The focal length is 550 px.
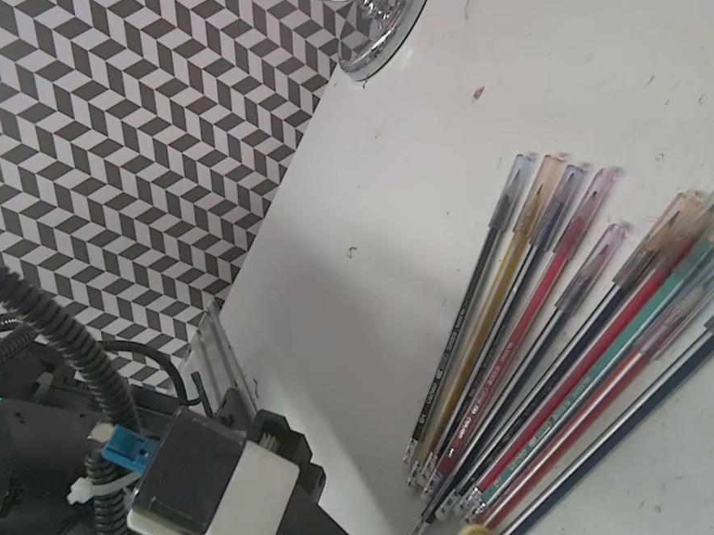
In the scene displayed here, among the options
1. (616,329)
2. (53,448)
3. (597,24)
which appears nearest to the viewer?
(53,448)

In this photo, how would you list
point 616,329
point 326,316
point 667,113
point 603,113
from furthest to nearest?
point 326,316, point 603,113, point 667,113, point 616,329

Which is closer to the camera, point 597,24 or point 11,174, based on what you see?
point 597,24

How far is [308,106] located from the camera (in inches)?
27.34

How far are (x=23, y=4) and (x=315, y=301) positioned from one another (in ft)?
1.39

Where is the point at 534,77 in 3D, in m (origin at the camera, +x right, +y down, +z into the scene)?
(0.114, -0.116, 0.363)

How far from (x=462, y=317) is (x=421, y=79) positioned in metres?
0.23

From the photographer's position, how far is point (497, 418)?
0.28 metres

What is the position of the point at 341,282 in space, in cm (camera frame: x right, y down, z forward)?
(-1.3, 1.2, 45.5)

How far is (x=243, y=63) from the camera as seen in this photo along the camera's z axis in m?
0.65

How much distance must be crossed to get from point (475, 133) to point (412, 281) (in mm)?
107

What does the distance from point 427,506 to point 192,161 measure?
0.50 metres

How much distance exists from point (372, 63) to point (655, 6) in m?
0.30

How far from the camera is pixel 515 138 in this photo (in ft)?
1.17

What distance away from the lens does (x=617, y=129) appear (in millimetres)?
296

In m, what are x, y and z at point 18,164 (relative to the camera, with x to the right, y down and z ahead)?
(-0.382, -0.108, 0.589)

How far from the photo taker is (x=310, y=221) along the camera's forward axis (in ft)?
1.80

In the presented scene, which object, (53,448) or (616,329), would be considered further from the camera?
(616,329)

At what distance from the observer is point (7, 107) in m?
0.57

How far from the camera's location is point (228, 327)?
2.037 feet

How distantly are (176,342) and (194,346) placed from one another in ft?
0.19

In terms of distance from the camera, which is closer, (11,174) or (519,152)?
(519,152)

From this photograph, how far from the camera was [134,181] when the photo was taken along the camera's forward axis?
64.6 cm
